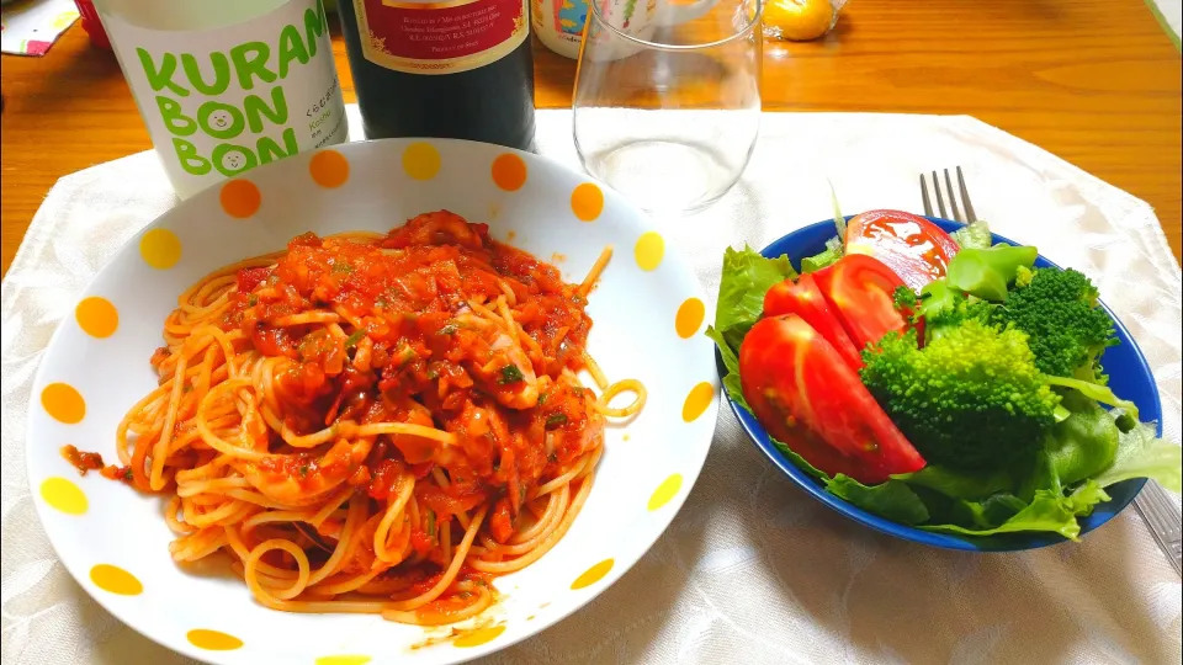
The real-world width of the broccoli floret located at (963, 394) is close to 2.2 inches.
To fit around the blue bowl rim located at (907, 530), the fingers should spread 4.7 inches.
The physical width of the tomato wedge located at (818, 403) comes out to 1.2 inches.
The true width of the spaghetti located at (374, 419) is 6.9 inches.
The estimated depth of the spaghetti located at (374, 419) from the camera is 13.5 inches.
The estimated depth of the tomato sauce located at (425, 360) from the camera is 13.8 inches.
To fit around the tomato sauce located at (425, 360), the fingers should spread 5.2 inches.
